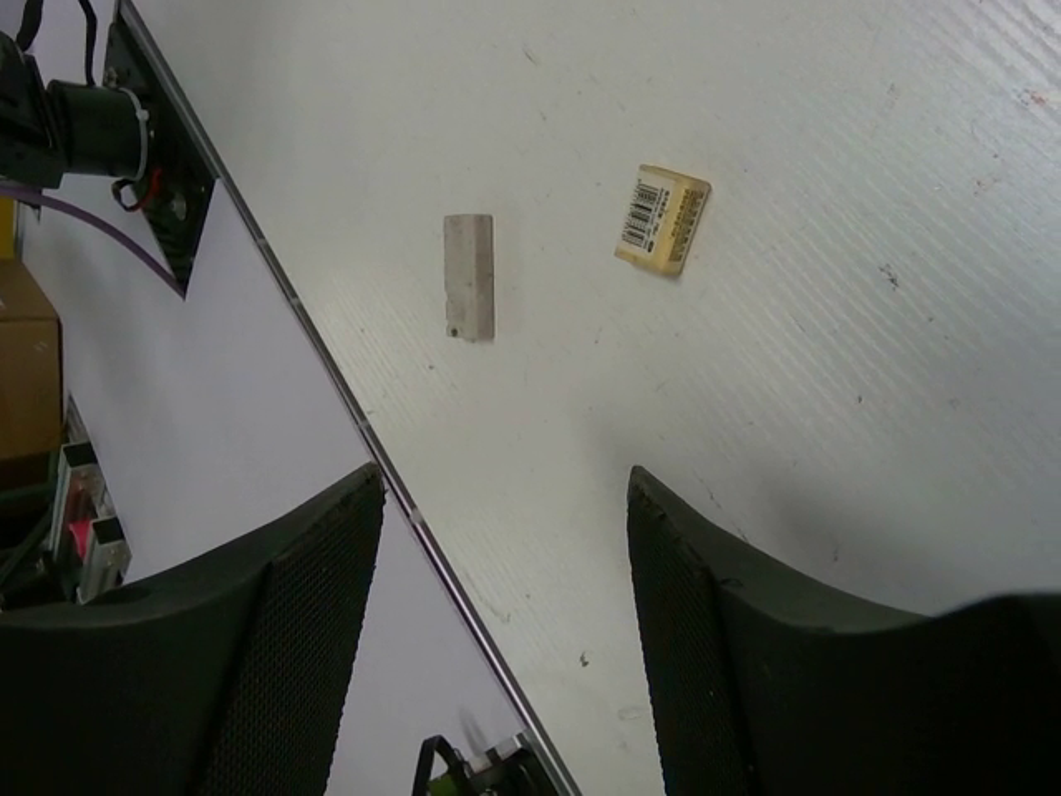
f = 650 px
The picture puts the grey eraser seen at <469, 276> at a depth of 28.3 cm.
Measured along its longest side, the grey eraser seen at <469, 276> is about 5.4 cm.
In camera coordinates, the beige eraser seen at <663, 218> has a depth of 21.5 cm.
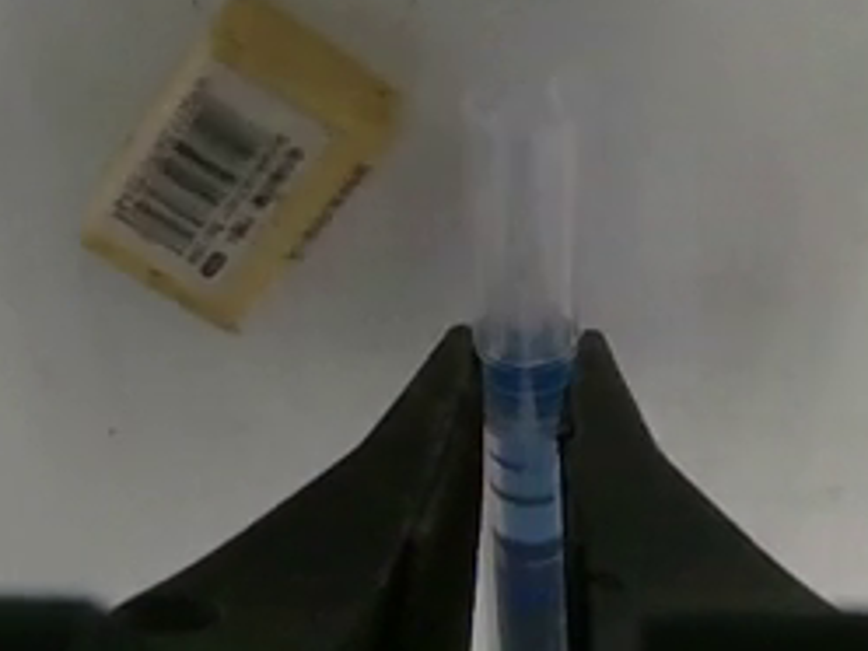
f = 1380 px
The picture puts the barcode label seen at <243, 201> at a depth of 15.0 cm.
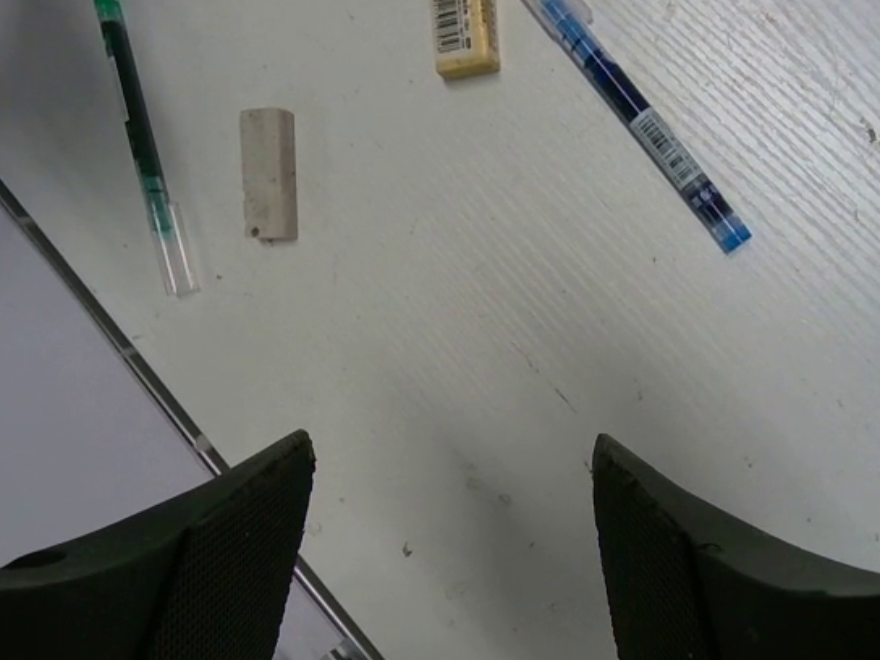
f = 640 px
The picture puts the green pen seen at <141, 135> at a depth of 29.7 cm.
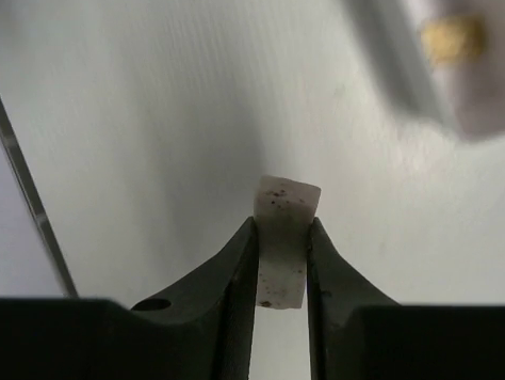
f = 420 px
The picture puts the small whitish speckled eraser seen at <287, 200> at a depth of 13.5 cm.
